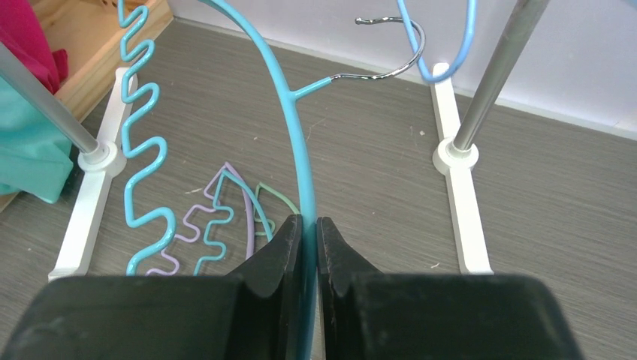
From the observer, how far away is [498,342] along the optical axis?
30 mm

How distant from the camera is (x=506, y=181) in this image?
465 mm

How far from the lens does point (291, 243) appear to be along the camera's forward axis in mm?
104

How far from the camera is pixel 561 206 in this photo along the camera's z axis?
444 mm

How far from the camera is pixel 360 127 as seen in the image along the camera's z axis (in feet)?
1.701

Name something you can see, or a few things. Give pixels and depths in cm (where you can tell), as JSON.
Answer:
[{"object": "table", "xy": [571, 225], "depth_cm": 43.0}, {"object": "teal hanger", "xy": [299, 149]}, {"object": "metal hook", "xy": [406, 67]}]

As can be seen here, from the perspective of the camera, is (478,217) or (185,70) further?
(185,70)

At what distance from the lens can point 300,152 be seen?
0.497 feet

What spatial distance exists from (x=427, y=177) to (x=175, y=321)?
0.473 meters

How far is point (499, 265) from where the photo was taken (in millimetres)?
406

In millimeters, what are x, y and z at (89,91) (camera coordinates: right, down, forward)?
(-371, -153, 529)

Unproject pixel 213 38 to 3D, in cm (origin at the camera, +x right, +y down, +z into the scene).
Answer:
(-19.8, -28.6, 63.4)

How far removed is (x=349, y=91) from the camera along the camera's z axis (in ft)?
1.826

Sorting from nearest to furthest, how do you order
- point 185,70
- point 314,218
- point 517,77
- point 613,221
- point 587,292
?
point 314,218 → point 587,292 → point 613,221 → point 517,77 → point 185,70

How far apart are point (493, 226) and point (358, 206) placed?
0.181m

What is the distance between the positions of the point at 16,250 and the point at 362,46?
1.993 ft

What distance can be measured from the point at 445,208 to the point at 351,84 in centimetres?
26.4

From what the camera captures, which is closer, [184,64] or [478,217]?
[478,217]
